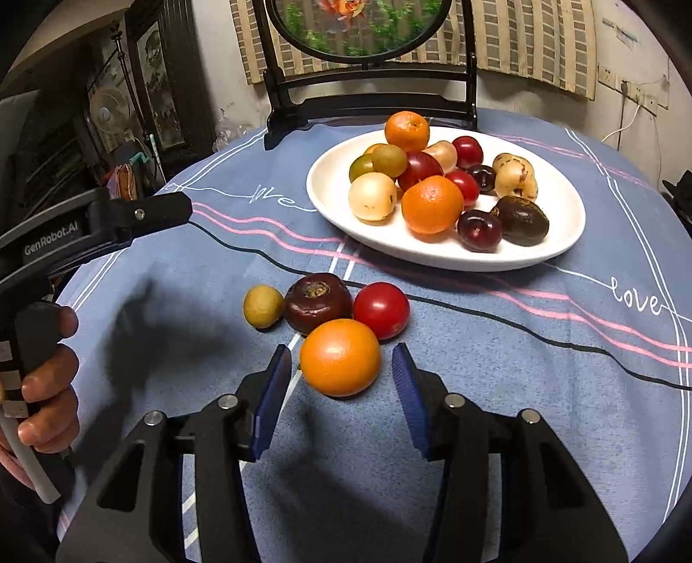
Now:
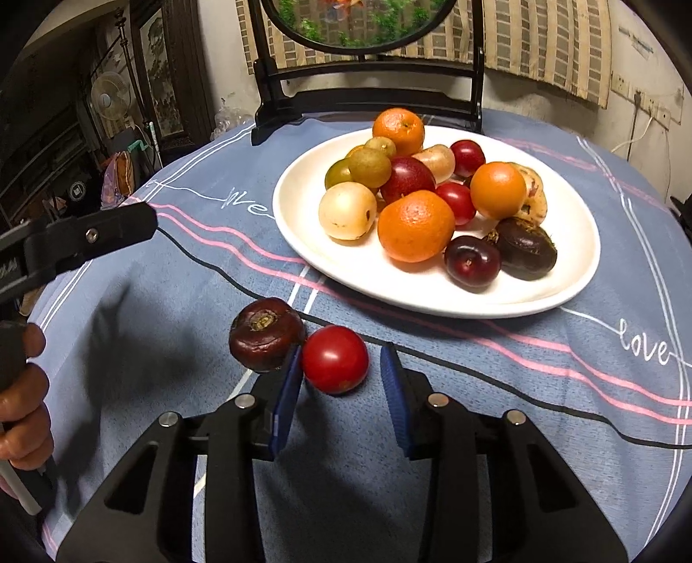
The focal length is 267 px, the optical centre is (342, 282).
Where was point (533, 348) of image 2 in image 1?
[537, 299]
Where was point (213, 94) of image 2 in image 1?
[212, 105]
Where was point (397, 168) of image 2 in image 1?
[411, 160]
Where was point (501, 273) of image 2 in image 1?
[503, 241]
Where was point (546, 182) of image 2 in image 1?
[536, 169]
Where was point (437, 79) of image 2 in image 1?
[431, 82]
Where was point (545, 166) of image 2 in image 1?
[536, 156]
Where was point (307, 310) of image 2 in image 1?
[347, 277]
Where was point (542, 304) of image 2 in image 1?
[539, 254]
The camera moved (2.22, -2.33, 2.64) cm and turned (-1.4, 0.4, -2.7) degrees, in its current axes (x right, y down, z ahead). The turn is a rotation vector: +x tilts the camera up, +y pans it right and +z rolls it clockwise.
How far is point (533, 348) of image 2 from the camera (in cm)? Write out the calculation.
Match in image 1: (537, 299)
Lens distortion: too large to triangulate
Depth by eye ≈ 11.5 cm
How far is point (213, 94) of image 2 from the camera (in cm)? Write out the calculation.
Match in image 1: (212, 105)
Lens distortion: too large to triangulate
Depth by eye ≈ 109.9 cm
